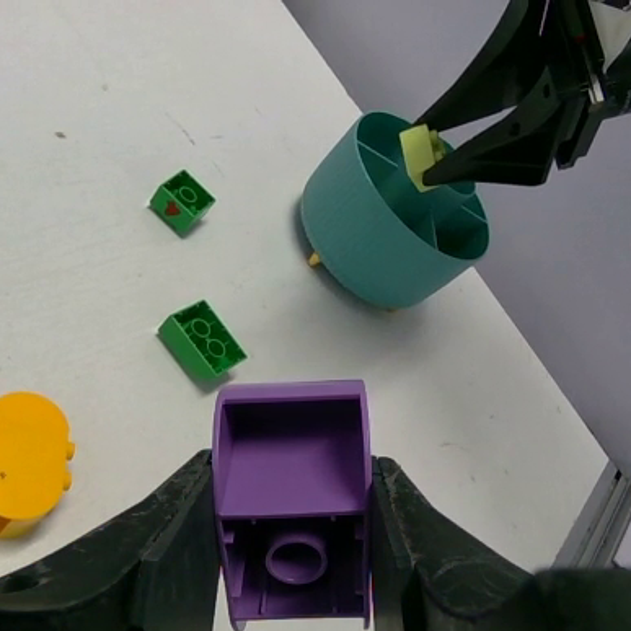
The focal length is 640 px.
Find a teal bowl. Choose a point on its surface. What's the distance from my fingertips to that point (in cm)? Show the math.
Where the fingertips would meet: pixel (297, 469), depth ~ 14.9 cm
Teal bowl: pixel (392, 243), depth ~ 47.8 cm
Ahead = object depth - fingertip depth = 47.8 - 14.9 = 32.9 cm
Right of the fingertips ~ 5.9 cm
Down from the fingertips ~ -13.1 cm
Total distance = sqrt(ahead**2 + right**2 + down**2) = sqrt(32.9**2 + 5.9**2 + (-13.1)**2) = 35.9 cm
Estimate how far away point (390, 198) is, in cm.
50.3
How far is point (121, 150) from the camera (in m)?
0.460
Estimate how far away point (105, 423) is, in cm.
36.0
